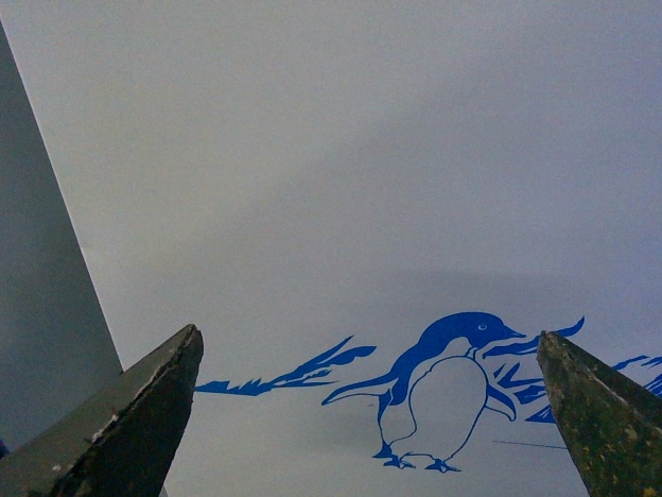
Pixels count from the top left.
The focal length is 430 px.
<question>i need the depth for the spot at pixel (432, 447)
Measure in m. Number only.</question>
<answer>0.268</answer>
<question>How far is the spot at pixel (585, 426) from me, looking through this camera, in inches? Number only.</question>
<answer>3.3</answer>
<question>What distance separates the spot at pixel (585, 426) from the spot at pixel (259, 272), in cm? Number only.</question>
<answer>16.2</answer>
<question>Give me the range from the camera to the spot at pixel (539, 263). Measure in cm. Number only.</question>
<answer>20.3</answer>
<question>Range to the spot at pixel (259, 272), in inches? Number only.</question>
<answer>8.6</answer>
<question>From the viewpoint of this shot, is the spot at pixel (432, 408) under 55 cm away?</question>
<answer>Yes.</answer>
